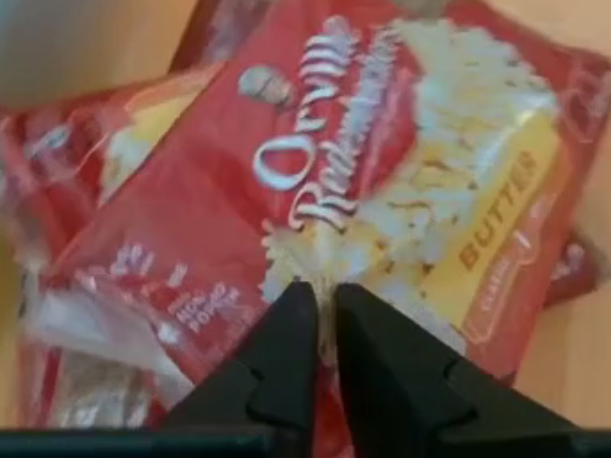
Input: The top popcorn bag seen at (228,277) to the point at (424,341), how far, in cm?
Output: 5.1 centimeters
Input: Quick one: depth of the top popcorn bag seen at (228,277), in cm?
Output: 12.0 centimeters
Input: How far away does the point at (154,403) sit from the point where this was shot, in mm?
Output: 125 millimeters
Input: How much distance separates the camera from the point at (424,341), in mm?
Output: 82 millimeters
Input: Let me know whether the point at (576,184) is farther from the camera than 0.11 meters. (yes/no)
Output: yes
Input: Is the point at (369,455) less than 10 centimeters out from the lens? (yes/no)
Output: yes
